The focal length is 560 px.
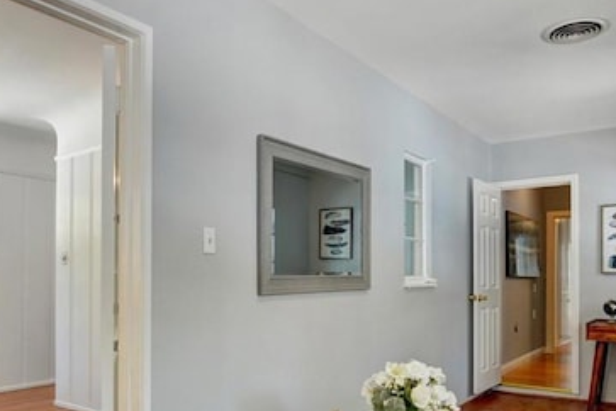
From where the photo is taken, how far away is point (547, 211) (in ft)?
27.1

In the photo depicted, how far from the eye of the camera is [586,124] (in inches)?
196

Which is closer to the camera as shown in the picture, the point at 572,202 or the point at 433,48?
the point at 433,48

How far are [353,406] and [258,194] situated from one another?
1426 mm

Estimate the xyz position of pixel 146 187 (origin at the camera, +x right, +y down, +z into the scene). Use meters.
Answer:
(-0.59, -0.06, 2.09)

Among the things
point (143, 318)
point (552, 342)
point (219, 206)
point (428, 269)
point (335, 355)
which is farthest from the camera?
point (552, 342)

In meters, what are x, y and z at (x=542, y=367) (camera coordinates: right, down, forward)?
(2.80, 1.95, 6.60)

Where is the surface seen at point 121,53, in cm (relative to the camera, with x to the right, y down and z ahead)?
(-70, -56, 217)

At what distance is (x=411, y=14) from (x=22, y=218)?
14.3 feet

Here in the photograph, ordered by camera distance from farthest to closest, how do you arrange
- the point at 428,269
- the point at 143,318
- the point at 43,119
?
the point at 43,119, the point at 428,269, the point at 143,318

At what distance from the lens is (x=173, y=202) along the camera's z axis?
7.21 ft

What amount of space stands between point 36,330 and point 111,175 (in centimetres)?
405

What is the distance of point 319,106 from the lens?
122 inches

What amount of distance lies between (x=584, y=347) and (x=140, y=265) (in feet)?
14.5

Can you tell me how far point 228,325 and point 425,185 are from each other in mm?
2405

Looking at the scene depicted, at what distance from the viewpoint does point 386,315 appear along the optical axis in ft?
11.8

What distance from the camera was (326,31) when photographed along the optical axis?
3.11 metres

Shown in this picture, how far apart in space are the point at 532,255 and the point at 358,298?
16.3 feet

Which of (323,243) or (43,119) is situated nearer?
(323,243)

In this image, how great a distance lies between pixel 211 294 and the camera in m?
2.32

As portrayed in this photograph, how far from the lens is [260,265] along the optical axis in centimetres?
259

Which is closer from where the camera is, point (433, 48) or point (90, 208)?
point (433, 48)

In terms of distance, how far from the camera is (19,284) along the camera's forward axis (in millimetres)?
5427
